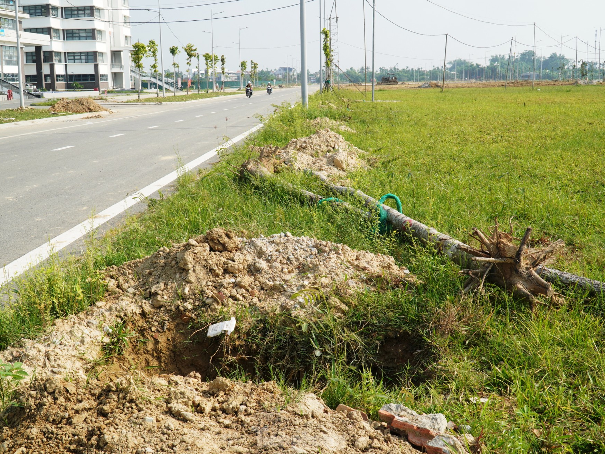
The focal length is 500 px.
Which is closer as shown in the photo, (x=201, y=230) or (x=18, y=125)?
(x=201, y=230)

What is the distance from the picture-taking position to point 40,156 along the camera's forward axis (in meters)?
10.8

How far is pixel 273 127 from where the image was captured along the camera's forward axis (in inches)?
504

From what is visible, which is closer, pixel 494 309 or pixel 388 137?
pixel 494 309

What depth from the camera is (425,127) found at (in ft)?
46.7

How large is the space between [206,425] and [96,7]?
75051 millimetres

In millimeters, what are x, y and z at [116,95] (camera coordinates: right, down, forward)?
(-19208, -13602, 51817)

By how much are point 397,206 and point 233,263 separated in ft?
7.76

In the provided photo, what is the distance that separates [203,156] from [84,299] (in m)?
7.45

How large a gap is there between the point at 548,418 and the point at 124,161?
9.30 meters

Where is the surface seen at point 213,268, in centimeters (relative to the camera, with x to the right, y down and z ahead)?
(-68, 31, 383)

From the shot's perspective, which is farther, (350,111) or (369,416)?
(350,111)

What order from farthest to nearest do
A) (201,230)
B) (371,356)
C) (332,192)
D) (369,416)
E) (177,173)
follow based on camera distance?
(177,173) → (332,192) → (201,230) → (371,356) → (369,416)

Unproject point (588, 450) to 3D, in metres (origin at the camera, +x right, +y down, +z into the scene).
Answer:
(1.34, 1.05, 2.37)

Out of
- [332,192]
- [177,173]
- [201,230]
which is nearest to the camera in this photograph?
[201,230]

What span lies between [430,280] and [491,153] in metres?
6.63

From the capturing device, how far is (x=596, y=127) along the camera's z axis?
13.6 meters

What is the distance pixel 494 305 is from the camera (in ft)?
11.7

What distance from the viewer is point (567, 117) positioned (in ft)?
54.5

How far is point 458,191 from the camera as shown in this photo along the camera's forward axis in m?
6.65

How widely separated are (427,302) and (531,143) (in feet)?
28.3

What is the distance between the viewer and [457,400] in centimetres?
276

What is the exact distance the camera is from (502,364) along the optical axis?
9.80ft
